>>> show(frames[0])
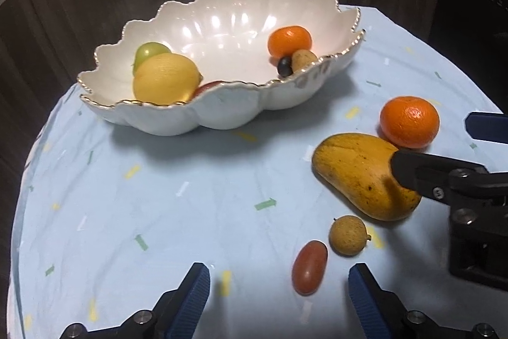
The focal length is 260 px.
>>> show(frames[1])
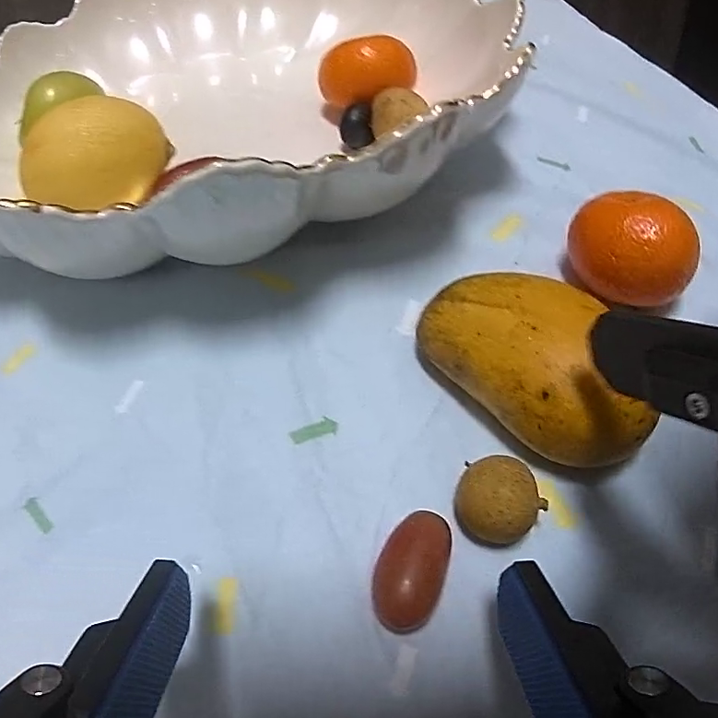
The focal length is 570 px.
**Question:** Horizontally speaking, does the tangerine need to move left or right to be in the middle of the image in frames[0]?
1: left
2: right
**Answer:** 1

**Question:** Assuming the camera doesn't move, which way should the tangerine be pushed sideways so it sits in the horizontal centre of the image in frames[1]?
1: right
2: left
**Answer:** 2

